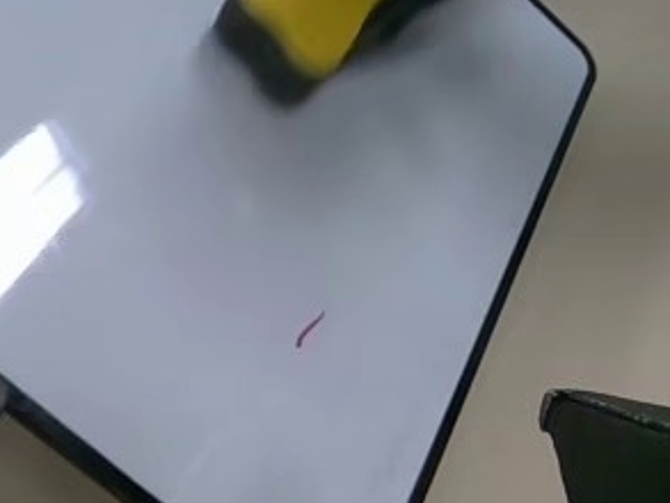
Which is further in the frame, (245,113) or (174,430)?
(245,113)

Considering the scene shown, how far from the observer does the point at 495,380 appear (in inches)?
11.28

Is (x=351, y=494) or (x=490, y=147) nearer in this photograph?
(x=351, y=494)

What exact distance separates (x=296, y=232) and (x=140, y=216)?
49mm

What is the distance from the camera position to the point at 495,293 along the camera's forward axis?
0.302m

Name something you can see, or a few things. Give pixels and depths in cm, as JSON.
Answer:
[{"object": "drawings", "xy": [309, 330], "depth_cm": 25.1}]

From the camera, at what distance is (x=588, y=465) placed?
0.324 feet

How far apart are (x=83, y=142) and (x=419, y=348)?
0.114 m

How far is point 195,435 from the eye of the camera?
8.51 inches

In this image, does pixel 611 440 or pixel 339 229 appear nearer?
pixel 611 440

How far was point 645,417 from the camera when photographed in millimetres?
90

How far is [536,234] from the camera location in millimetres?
335

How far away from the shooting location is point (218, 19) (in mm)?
278

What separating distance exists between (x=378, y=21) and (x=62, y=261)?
12.2 centimetres

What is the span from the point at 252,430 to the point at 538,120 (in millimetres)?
189

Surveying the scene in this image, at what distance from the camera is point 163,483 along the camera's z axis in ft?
0.673

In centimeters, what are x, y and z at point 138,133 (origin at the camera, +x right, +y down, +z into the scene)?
(-5.4, -3.2, 24.6)

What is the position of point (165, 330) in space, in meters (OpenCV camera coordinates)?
(-0.043, 0.020, 0.224)
